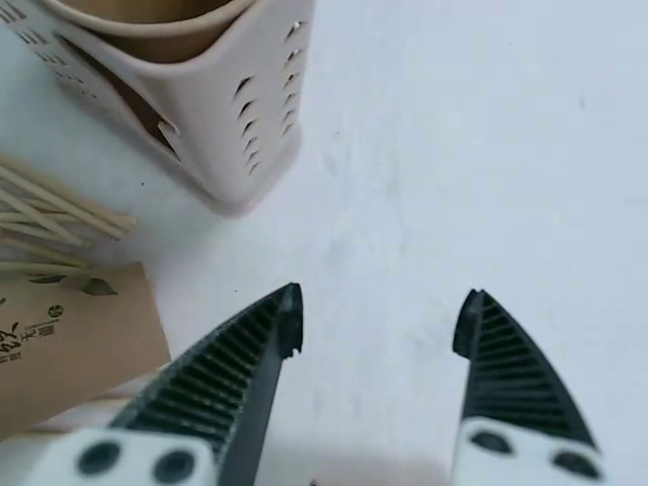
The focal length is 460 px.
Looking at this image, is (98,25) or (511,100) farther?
(511,100)

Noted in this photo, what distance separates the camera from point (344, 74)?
0.967 feet

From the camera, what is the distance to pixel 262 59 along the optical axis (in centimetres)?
14.4

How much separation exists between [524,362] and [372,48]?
0.26 meters

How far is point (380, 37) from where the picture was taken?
0.992 feet

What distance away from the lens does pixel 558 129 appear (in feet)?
0.99

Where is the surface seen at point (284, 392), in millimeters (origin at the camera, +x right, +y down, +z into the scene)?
(-27, 83, 254)

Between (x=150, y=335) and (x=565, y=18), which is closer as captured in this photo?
(x=150, y=335)

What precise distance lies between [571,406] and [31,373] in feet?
0.69

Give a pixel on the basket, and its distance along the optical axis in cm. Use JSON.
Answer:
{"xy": [204, 100], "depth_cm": 13.3}

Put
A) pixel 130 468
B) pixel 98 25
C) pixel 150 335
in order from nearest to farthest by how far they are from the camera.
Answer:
pixel 130 468, pixel 98 25, pixel 150 335

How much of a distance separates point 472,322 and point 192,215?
0.636ft

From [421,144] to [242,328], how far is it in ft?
0.70

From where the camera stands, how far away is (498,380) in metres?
0.09

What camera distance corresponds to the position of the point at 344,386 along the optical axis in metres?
0.26

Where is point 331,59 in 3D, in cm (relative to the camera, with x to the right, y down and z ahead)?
(0.0, -11.9, 29.6)

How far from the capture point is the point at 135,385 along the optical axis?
0.24 metres

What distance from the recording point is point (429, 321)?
0.27 metres
